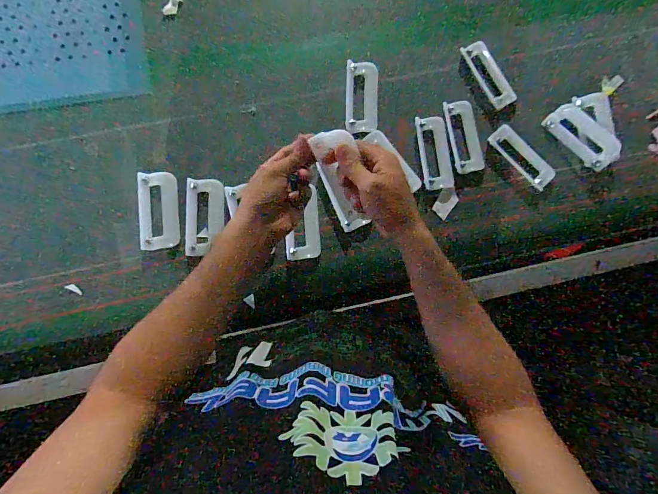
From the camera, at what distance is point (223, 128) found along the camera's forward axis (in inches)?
24.30

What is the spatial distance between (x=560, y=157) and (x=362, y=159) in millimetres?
408

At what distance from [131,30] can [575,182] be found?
78.9cm

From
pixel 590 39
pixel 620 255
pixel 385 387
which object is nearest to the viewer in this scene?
pixel 385 387

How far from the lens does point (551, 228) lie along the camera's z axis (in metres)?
0.592

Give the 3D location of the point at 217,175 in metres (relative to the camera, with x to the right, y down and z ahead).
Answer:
(-0.185, -0.118, 0.595)

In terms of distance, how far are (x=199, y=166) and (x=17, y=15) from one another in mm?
399

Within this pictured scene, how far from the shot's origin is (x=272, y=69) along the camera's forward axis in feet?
2.035

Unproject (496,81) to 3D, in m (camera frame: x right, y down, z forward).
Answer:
(0.283, -0.281, 0.608)

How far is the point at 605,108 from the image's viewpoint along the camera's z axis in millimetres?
599

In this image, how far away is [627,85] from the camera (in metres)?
0.614

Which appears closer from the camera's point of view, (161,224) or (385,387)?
(385,387)

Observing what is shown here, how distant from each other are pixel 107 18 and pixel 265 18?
0.870ft

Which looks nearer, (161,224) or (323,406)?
(323,406)

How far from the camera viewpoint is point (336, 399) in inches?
13.03

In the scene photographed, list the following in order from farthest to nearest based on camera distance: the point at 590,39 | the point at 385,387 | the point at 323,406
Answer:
the point at 590,39 > the point at 385,387 > the point at 323,406

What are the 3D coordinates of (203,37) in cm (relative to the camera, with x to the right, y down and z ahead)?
(-21.4, -35.6, 61.1)

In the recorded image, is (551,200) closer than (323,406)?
No

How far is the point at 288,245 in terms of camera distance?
0.570 meters

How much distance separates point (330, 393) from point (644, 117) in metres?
0.711

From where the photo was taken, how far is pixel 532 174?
1.960 ft

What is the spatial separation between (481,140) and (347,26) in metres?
0.305

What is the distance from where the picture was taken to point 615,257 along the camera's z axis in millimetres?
574
